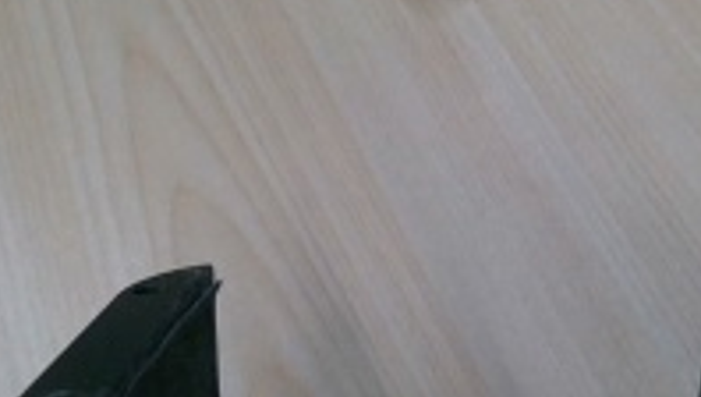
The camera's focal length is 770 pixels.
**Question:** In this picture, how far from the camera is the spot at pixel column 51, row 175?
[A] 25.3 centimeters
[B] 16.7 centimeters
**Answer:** B

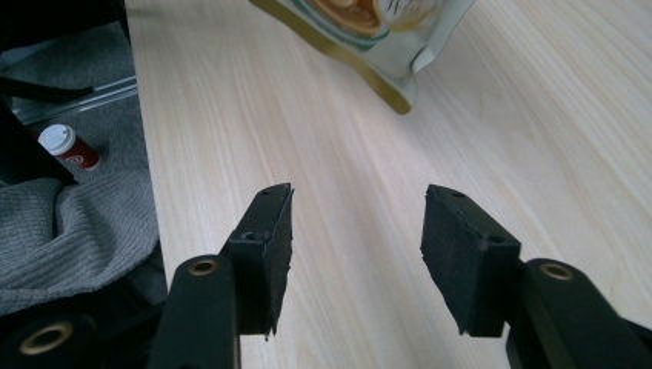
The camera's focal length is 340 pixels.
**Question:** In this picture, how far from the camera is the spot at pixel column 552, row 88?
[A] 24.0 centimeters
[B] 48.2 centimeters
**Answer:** A

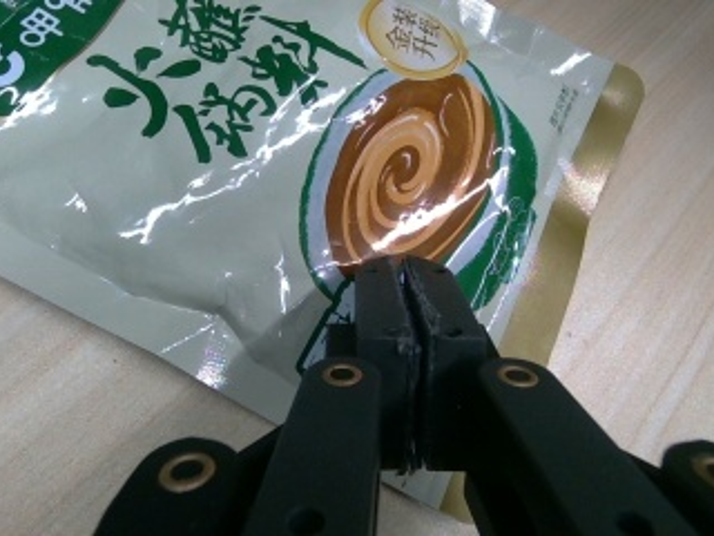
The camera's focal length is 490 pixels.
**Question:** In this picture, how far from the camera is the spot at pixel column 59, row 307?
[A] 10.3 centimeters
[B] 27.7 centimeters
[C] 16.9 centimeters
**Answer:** A

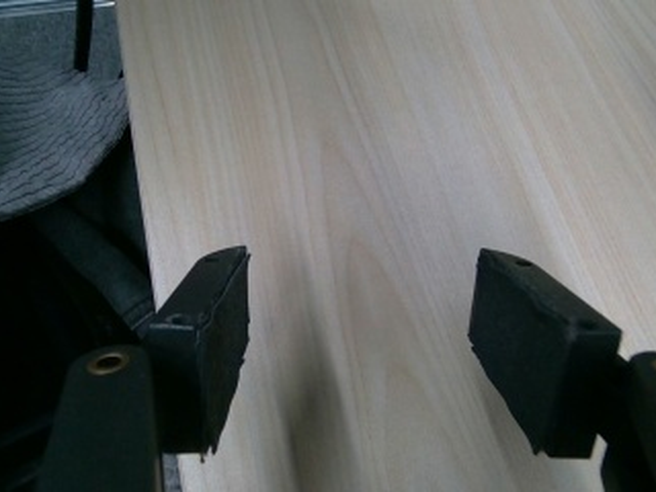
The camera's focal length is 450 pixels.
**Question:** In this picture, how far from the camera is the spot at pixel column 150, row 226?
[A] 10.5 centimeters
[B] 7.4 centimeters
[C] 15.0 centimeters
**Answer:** C

